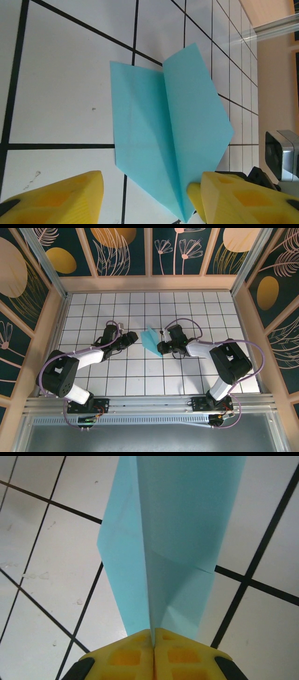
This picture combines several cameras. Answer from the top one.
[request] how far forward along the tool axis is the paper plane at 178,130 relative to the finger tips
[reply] 11.2 cm from the fingertips.
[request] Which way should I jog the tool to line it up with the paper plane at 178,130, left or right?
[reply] The answer is right.
